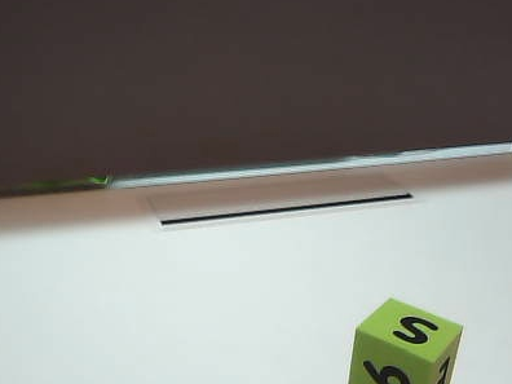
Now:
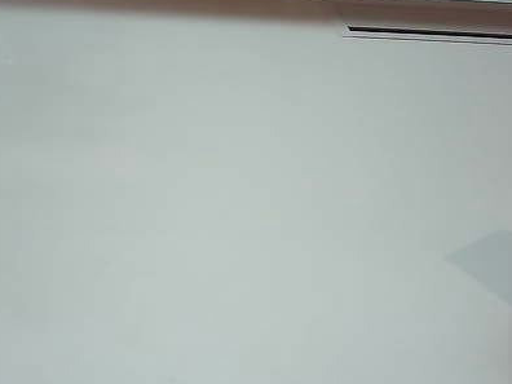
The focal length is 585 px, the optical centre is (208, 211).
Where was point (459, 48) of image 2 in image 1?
[253, 226]
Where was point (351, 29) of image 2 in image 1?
[163, 223]
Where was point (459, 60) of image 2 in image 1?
[253, 239]
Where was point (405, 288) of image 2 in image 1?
out of view
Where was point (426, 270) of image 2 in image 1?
out of view
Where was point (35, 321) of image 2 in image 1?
out of view
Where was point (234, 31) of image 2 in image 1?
[61, 242]
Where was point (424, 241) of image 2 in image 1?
out of view
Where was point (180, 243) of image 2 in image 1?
out of view
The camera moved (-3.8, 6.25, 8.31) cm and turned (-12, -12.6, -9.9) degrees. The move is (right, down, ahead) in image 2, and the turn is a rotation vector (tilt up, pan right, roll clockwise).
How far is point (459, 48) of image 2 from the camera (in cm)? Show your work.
Match in image 1: (253, 226)
Lens distortion: small
With the camera's turn undone = (253, 226) rotated by (12, 12.6, 9.9) degrees = (396, 120)
Parallax in y = 120 - 48 = 72 px
Pixels from centre = 120 - 211 = -91 px
Depth = (focal length * move down - pixels from centre * move ahead) / parallax = (585 * 6.25 - (-91) * 8.31) / 72 = (3656.25 - (-756.21)) / 72 = 4412.46 / 72 = 61.3 cm
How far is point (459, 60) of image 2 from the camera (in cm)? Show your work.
Match in image 1: (253, 239)
Lens distortion: small
With the camera's turn undone = (253, 239) rotated by (12, 12.6, 9.9) degrees = (393, 134)
Parallax in y = 134 - 60 = 74 px
Pixels from centre = 134 - 211 = -77 px
Depth = (focal length * move down - pixels from centre * move ahead) / parallax = (585 * 6.25 - (-77) * 8.31) / 74 = (3656.25 - (-639.87)) / 74 = 4296.12 / 74 = 58.1 cm
